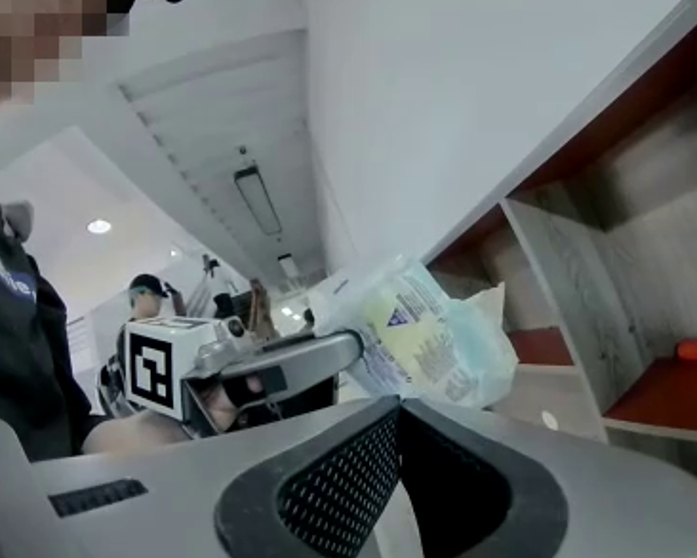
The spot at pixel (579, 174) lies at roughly 273 mm from the camera.
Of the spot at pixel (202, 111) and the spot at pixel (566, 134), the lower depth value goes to the spot at pixel (566, 134).
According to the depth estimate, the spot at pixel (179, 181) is 2415 mm from the camera.
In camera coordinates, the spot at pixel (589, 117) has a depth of 148 mm.
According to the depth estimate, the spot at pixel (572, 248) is 263 mm from the camera.
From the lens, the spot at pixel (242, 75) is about 1642 mm away.
